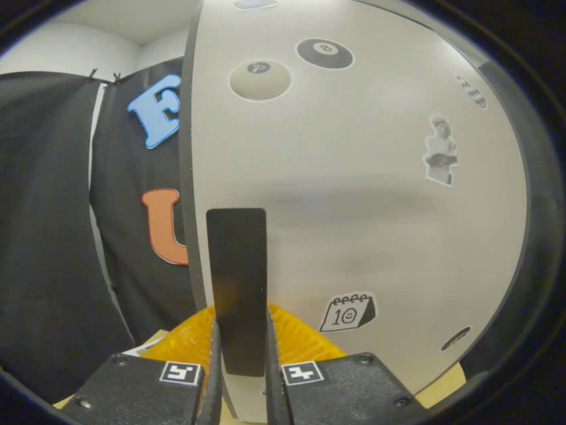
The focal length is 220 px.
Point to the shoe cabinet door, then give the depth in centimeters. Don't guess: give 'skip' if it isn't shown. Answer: (361,199), 15 cm
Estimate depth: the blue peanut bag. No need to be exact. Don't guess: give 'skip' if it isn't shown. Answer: skip
